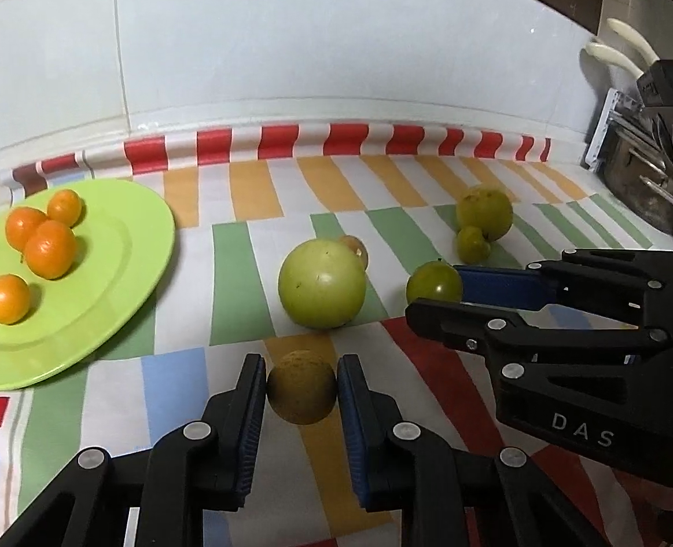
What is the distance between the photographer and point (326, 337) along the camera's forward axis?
19.8 cm

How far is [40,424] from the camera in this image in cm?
12.4

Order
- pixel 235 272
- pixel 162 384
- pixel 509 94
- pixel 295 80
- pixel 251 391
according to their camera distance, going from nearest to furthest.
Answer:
pixel 251 391 → pixel 162 384 → pixel 235 272 → pixel 295 80 → pixel 509 94

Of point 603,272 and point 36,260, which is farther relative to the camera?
point 36,260

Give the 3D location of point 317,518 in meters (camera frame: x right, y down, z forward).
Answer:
(-0.005, 0.103, 0.124)

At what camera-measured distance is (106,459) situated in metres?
0.059

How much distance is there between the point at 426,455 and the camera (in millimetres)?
69

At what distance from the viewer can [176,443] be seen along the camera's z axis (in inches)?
2.68

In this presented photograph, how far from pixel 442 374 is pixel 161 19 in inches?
14.42

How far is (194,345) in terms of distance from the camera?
0.181 m

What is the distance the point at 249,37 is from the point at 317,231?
0.681 ft

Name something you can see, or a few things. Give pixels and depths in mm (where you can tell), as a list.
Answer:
- striped cloth [286, 498]: 129 mm
- white tiled wall [305, 37]: 299 mm
- green plate [120, 252]: 220 mm
- small brown round fruit [302, 386]: 112 mm
- large green tomato [323, 283]: 180 mm
- dish rack [641, 153]

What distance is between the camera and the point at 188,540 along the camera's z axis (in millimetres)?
43

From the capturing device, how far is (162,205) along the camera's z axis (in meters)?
0.242

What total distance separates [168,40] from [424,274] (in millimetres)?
308

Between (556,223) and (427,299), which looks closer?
(427,299)

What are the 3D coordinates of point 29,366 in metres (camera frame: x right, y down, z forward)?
(-0.162, 0.050, 0.132)

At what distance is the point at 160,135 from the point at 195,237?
135 mm
